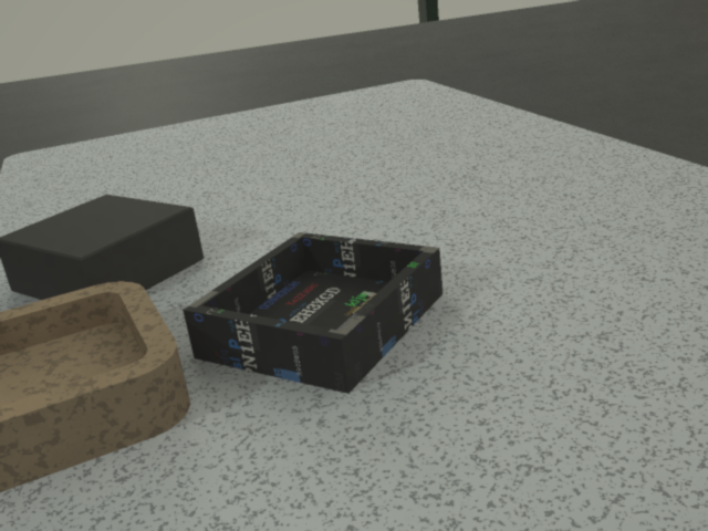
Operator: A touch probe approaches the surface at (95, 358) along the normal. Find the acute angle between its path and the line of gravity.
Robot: 0°.
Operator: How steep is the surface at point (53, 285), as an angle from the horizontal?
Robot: 90°.
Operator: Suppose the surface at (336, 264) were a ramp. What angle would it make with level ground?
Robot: 90°.
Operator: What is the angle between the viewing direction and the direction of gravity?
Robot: 66°.
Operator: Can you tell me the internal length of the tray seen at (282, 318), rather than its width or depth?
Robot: 6 centimetres.
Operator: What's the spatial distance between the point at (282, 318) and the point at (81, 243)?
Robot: 9 centimetres.
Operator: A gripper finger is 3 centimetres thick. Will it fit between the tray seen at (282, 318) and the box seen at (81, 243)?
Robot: Yes.
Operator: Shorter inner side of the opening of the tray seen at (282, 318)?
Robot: 5 centimetres.
